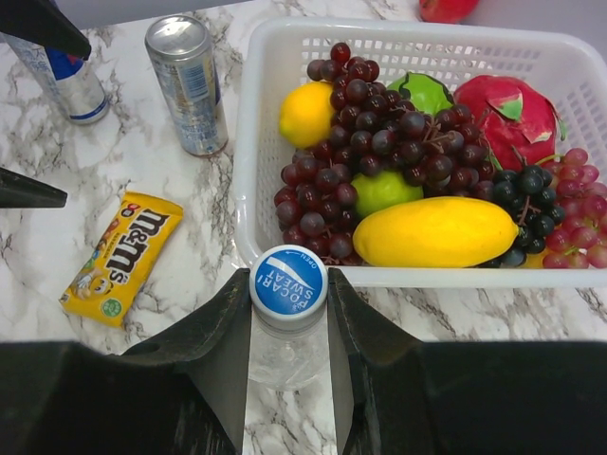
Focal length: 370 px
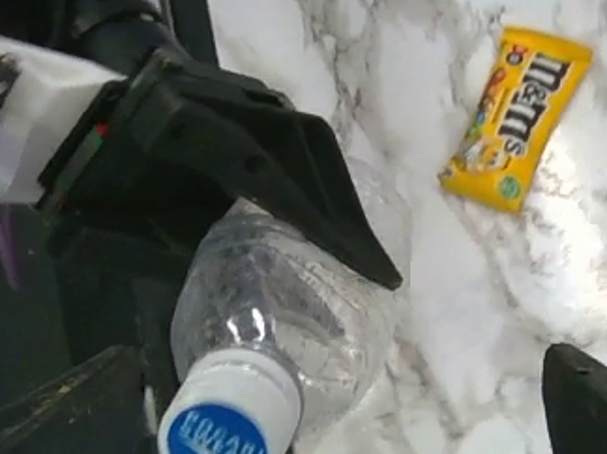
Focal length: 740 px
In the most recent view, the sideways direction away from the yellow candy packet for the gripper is left.
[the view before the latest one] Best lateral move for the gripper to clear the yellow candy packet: right.
